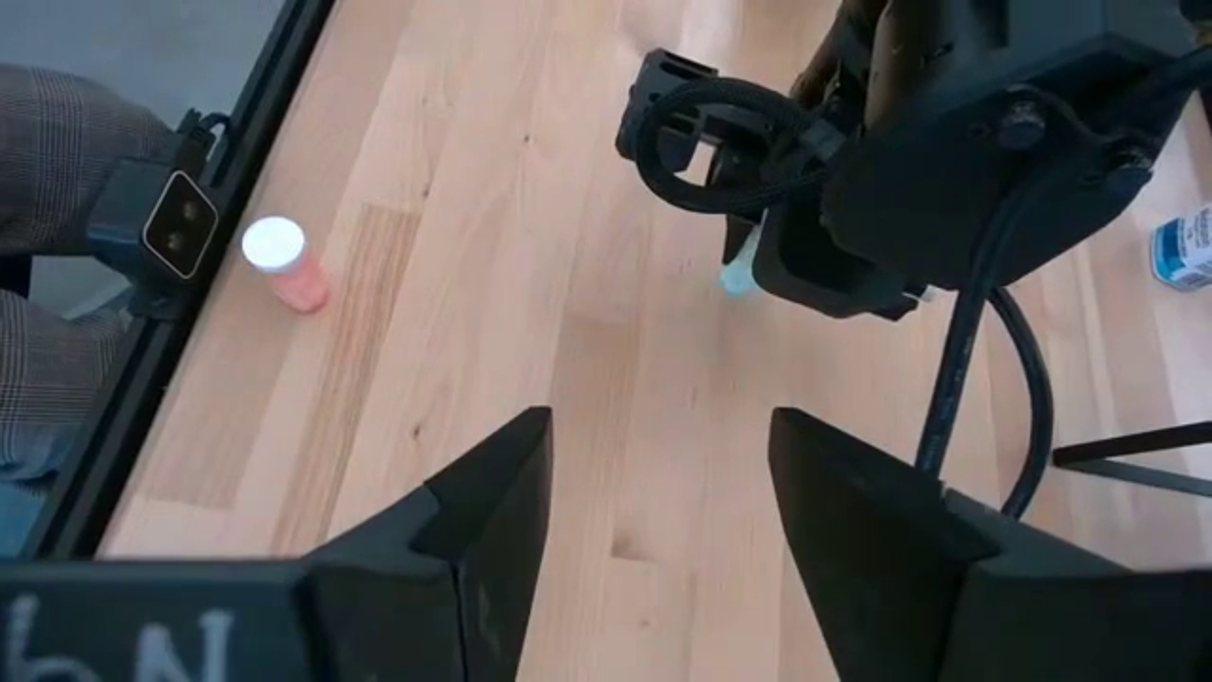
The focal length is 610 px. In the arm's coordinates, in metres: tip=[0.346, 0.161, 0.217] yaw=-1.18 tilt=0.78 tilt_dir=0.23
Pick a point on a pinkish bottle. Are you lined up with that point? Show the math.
Pinkish bottle: pixel (285, 264)
Going straight down, the gripper lands at: (561, 548)
Error right in the picture ≈ -0.136 m
Error up in the picture ≈ 0.116 m
Picture right, in the arm's axes = (cos(yaw), sin(yaw)) = (cos(-1.18), sin(-1.18)) = (0.381, -0.925)
Picture up, in the arm's axes = (-sin(yaw), cos(yaw)) = (0.925, 0.381)
Move = error right × picture right + error up × picture up = -0.136 × (0.381, -0.925) + 0.116 × (0.925, 0.381) = (0.055, 0.170) m
New position = tip + move = (0.346, 0.161) + (0.055, 0.170) = (0.401, 0.331) m
Length of the move = √(0.055² + 0.170²) = 0.179 m
Lined up (within 0.02 m)? 0.179 ≥ 0.02, so no
